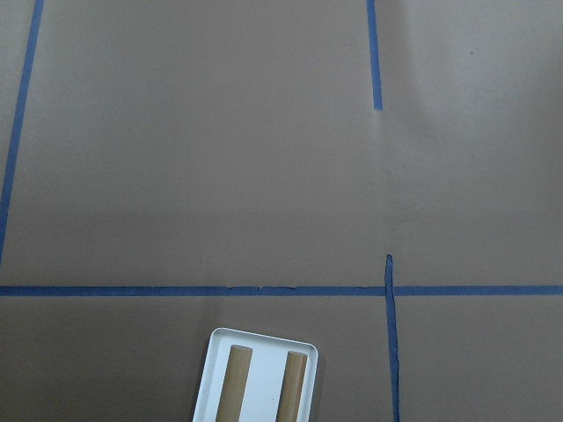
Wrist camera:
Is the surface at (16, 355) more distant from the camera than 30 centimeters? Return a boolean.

True

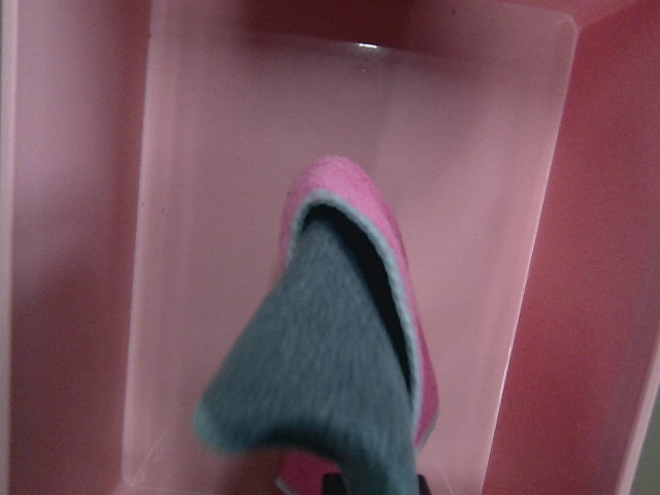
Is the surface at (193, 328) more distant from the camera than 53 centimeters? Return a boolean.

False

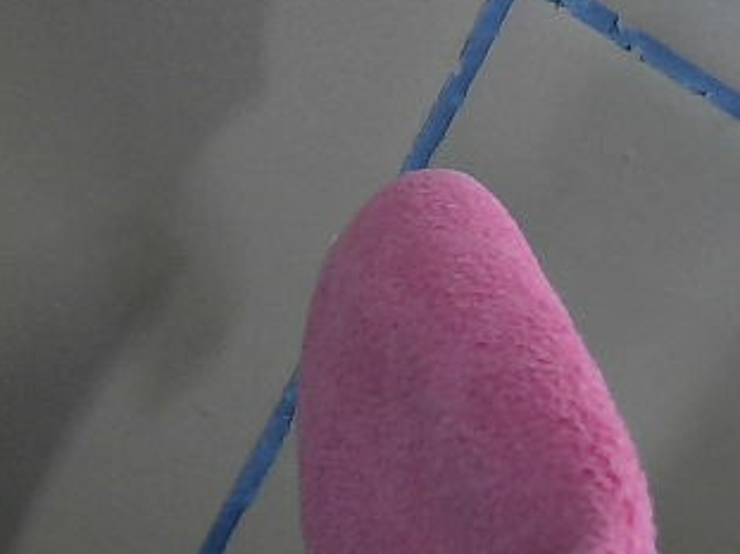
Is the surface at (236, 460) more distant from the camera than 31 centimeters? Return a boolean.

True

